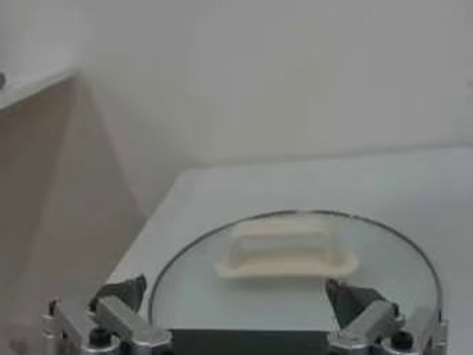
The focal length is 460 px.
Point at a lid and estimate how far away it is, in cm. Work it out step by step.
Position in the image: (244, 279)
Edges: (163, 271), (434, 271)
Apparent span = 434 − 163 = 271 px
Physical span ≈ 28.2 cm
Distance from the camera = focal length × physical span ÷ apparent span = 460 × 28.2 ÷ 271 = 47.9 cm
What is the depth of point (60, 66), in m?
0.782
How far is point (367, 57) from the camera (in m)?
0.668
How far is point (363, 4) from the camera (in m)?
0.643
